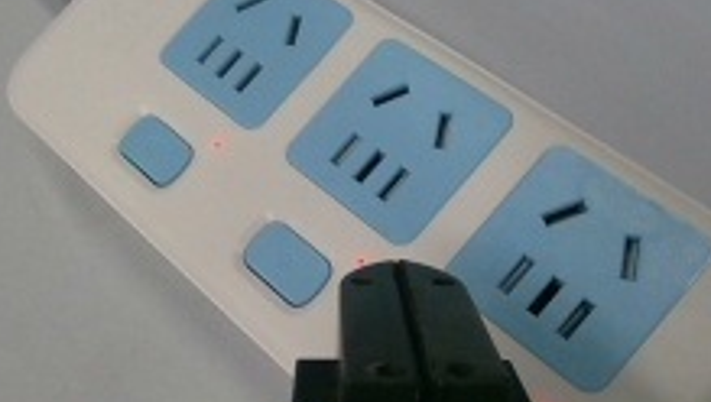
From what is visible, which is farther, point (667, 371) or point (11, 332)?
point (11, 332)

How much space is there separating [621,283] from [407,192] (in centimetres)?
4.2

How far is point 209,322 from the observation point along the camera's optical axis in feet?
0.550

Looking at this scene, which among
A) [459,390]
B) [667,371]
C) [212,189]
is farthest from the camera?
[212,189]

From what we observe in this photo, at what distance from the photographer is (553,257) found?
12.6cm

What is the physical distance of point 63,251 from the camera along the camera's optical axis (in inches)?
7.28

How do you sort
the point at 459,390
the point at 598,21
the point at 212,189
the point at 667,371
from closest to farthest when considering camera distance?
the point at 459,390
the point at 667,371
the point at 212,189
the point at 598,21

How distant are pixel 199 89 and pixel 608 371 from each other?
0.333ft

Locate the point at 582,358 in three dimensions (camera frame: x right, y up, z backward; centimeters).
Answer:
(3.8, -2.7, -11.9)

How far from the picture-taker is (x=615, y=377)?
11.7cm

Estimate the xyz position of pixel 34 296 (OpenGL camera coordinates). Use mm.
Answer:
(-85, -25, -182)

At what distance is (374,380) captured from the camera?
72 mm

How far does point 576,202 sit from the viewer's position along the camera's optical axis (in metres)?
0.129

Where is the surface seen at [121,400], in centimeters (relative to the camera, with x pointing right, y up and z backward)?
(-5.7, -4.9, -16.5)

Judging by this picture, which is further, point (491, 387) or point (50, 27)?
point (50, 27)

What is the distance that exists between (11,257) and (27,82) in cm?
5.0

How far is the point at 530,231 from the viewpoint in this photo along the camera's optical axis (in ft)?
0.423

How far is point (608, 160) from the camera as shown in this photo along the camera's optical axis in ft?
0.430

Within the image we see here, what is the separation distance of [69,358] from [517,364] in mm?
113

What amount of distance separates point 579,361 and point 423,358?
2.14 inches

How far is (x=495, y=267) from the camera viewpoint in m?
0.128

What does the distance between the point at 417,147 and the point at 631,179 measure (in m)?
0.039

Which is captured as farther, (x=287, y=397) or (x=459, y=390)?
(x=287, y=397)
